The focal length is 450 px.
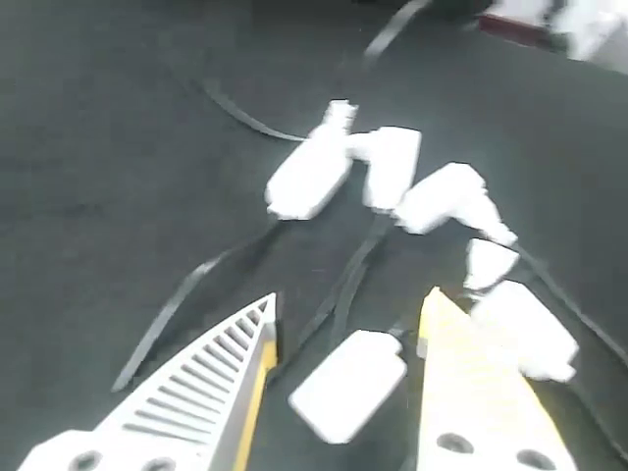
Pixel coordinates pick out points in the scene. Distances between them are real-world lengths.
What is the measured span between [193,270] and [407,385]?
13.3cm

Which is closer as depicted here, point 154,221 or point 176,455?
point 176,455

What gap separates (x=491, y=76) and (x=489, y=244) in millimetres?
179

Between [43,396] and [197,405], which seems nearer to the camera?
[197,405]

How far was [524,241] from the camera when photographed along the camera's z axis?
0.983 feet

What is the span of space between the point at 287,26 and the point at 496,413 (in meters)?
0.36

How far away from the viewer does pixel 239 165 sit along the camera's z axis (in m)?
0.30

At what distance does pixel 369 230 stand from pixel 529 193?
12.8 centimetres

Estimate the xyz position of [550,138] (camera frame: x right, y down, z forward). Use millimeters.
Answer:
(196, -72, 355)

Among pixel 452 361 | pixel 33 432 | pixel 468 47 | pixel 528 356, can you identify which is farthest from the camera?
pixel 468 47

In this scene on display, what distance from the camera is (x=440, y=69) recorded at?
377mm

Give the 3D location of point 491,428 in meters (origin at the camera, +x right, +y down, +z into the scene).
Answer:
(0.033, 0.034, 0.078)

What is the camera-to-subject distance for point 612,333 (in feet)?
0.91

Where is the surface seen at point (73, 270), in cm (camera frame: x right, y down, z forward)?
(-12.5, 2.2, 24.4)

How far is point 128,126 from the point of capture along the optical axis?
299mm

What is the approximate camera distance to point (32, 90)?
30.2 cm

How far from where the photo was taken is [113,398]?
0.705ft

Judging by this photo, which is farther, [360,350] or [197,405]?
[360,350]

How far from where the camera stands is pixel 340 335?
0.25 meters

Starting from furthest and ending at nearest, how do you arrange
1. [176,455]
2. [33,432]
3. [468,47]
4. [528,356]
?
[468,47] > [528,356] > [33,432] > [176,455]

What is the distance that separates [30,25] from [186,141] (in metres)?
0.16

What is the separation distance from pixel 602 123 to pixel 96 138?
0.40 metres

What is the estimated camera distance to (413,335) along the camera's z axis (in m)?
0.25
